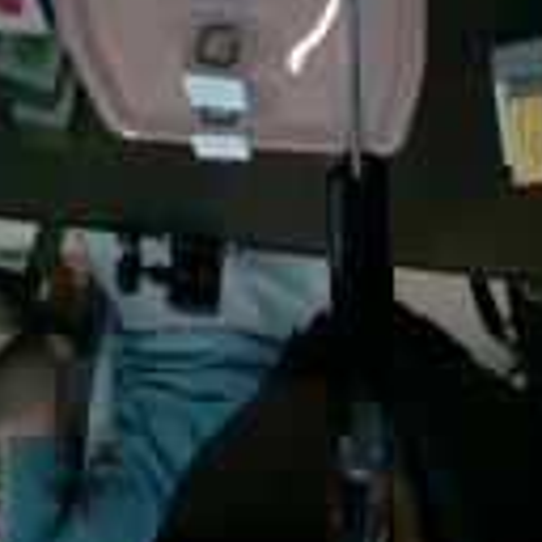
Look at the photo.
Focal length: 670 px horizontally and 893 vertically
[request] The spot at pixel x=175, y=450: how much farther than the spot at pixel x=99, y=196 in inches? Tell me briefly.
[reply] By about 16.2 in.
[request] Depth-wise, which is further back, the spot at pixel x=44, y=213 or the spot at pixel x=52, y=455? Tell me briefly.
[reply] The spot at pixel x=52, y=455, it's more distant.
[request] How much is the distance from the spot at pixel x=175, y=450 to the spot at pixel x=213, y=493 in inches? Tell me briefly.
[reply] Roughly 37.2 in.
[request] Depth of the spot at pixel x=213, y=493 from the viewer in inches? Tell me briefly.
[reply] 3.3 in.
